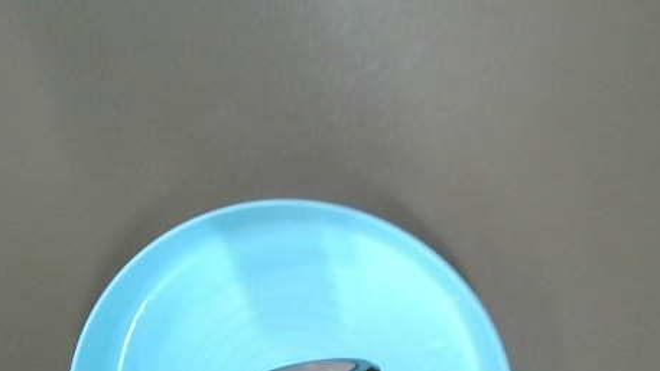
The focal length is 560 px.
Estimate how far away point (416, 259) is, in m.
0.23
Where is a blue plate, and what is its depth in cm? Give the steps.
Location: (259, 286)
Endpoints: (73, 365), (498, 339)
Apparent size = √((498 − 73)² + (365 − 339)²) = 426 px
Physical size ≈ 17.5 cm
Distance = focal length × physical size ÷ apparent size = 560 × 17.5 ÷ 426 = 23.0 cm
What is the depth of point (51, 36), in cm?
23.1
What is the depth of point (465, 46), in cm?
23.1
